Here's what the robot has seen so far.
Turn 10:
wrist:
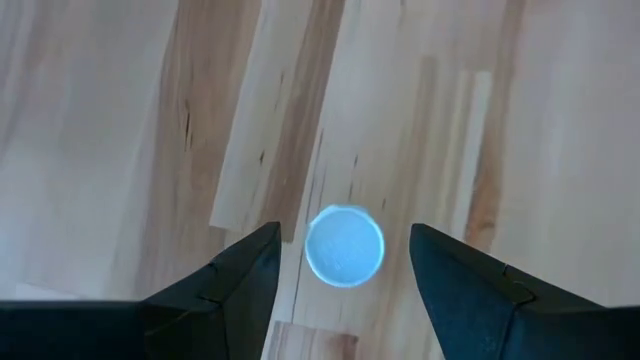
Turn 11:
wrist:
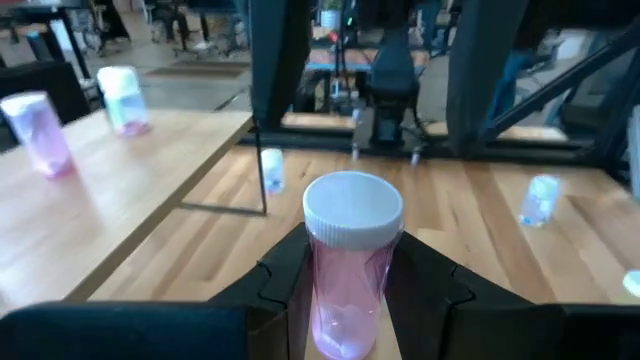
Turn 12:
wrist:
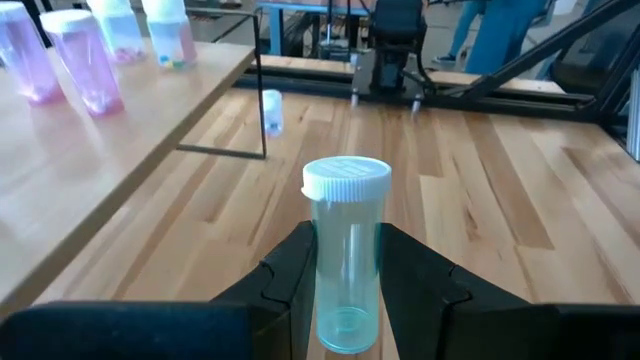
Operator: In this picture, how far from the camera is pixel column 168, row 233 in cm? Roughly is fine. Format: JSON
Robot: {"value_cm": 33}
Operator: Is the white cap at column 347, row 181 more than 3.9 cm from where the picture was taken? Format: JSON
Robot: {"value": true}
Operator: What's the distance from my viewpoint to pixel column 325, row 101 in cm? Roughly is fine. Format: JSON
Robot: {"value_cm": 57}
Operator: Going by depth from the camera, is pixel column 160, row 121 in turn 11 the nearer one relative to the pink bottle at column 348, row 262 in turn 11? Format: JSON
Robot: {"value": false}
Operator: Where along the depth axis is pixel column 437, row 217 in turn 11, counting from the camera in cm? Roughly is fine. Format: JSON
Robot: {"value_cm": 44}
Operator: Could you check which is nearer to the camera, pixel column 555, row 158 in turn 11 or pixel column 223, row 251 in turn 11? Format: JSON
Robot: {"value": "pixel column 223, row 251 in turn 11"}
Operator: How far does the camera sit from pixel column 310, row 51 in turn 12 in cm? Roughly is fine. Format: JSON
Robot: {"value_cm": 244}
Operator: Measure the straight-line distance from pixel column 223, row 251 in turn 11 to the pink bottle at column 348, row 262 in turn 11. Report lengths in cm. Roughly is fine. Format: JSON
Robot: {"value_cm": 34}
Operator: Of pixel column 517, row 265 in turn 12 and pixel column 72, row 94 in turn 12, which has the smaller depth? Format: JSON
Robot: {"value": "pixel column 72, row 94 in turn 12"}
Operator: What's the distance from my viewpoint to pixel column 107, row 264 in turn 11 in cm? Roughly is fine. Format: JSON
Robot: {"value_cm": 18}
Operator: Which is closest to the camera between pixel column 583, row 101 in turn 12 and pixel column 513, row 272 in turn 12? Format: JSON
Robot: {"value": "pixel column 513, row 272 in turn 12"}
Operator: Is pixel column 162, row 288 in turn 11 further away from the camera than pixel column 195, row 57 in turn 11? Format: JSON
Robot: {"value": false}
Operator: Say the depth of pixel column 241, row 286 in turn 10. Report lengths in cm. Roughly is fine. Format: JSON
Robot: {"value_cm": 7}
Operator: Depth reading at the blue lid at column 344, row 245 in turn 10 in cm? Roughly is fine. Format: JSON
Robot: {"value_cm": 11}
